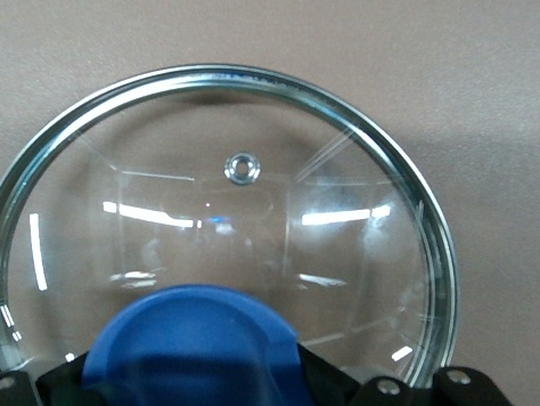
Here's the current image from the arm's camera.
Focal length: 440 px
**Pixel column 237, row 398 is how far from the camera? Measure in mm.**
128 mm.

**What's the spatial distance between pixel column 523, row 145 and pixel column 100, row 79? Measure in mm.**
178 mm.

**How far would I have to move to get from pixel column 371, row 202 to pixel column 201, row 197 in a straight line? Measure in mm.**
71 mm.

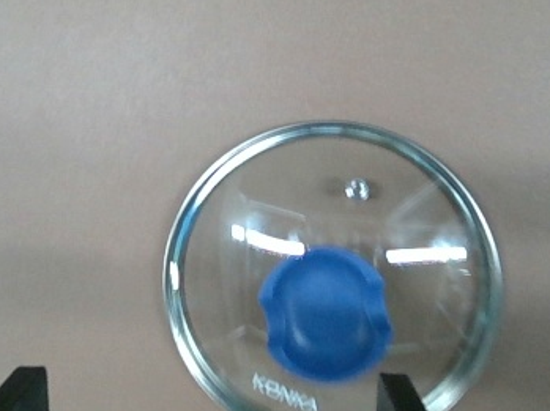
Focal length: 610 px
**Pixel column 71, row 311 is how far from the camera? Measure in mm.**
340 mm.

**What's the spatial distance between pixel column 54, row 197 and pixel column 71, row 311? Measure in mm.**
64 mm.

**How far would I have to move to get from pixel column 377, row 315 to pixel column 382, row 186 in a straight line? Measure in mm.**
73 mm.

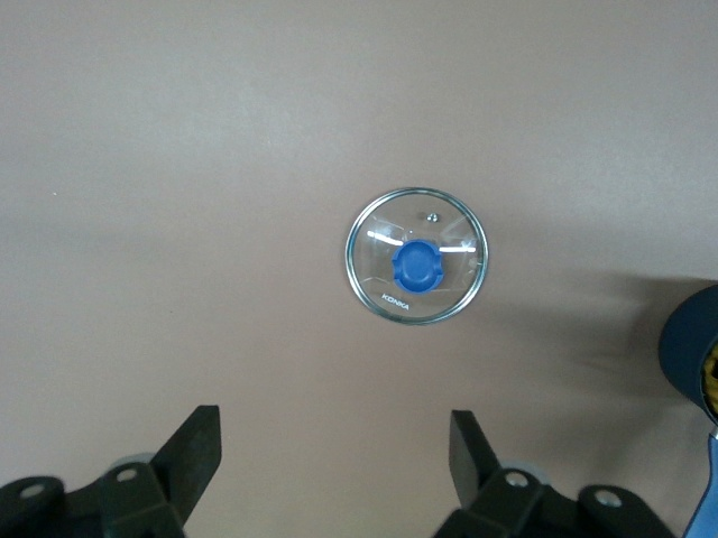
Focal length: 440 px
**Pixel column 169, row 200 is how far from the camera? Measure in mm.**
545 mm.

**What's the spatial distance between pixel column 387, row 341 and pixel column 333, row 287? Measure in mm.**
100 mm.

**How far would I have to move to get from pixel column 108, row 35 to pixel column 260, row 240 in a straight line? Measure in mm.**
295 mm.

